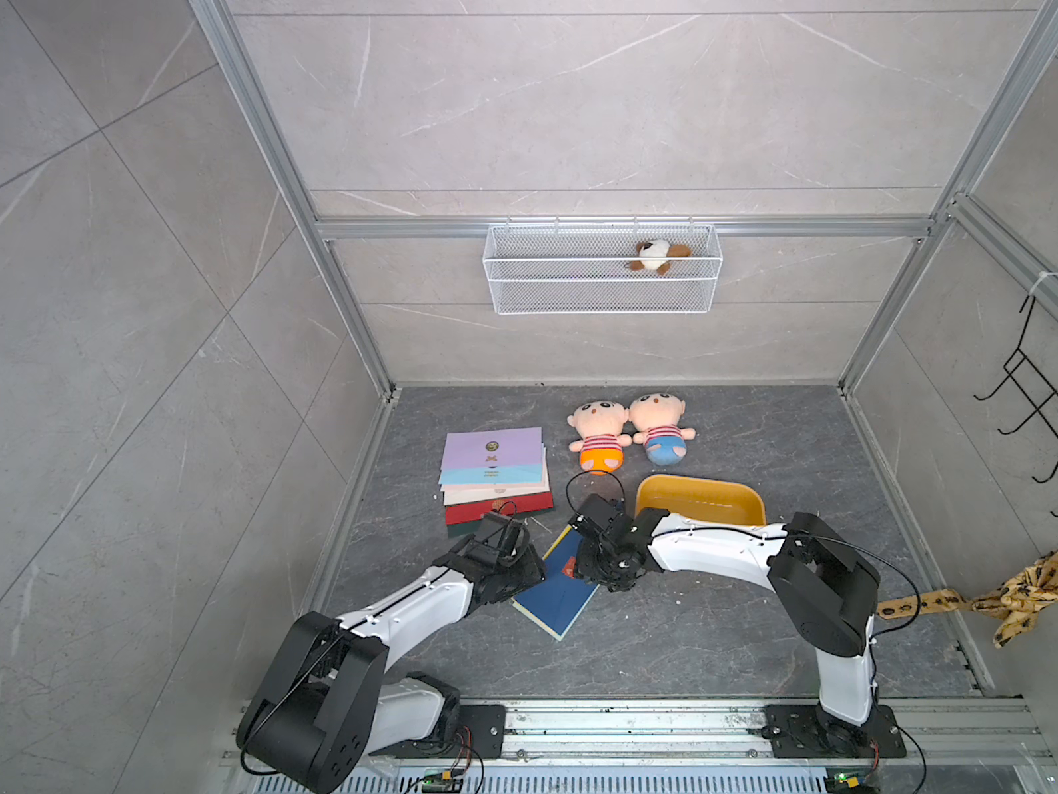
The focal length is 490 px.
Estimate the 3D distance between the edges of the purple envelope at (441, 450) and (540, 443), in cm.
22.5
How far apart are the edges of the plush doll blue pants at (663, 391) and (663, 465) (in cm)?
16.6
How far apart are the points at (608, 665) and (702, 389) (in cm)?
68.8
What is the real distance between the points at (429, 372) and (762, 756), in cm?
106.2
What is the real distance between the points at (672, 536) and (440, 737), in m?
0.426
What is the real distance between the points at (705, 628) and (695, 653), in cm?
4.7
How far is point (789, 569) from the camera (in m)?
0.489
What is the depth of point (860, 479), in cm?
105.4
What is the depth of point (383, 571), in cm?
92.1
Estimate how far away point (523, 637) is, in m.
0.846
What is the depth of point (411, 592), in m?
0.552
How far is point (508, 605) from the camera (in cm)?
87.9
